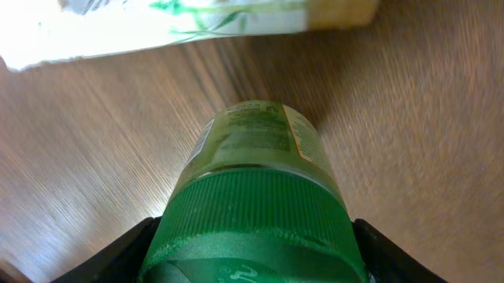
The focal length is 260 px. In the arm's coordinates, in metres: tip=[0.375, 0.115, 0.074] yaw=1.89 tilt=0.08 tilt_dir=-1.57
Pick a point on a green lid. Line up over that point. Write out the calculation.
Green lid: pixel (256, 225)
Going straight down, the gripper lands at: (259, 144)
Error right in the image ≈ 0.003 m
Error up in the image ≈ 0.028 m, after correcting for the viewing angle (in raw pixels, the point is below the landing spot)
Image right, in the arm's axes = (cos(yaw), sin(yaw)) = (cos(1.89), sin(1.89)) = (-0.314, 0.949)
Image up, in the arm's axes = (-sin(yaw), cos(yaw)) = (-0.949, -0.314)
Move = error right · image right + error up · image up = 0.003 · (-0.314, 0.949) + 0.028 · (-0.949, -0.314) = (-0.028, -0.006) m
New position = tip + move = (0.375, 0.115) + (-0.028, -0.006) = (0.347, 0.109) m
Length of the move = √((-0.028)² + (-0.006)²) = 0.029 m
Lined up before moving (within 0.02 m)? 0.029 ≥ 0.02, so no
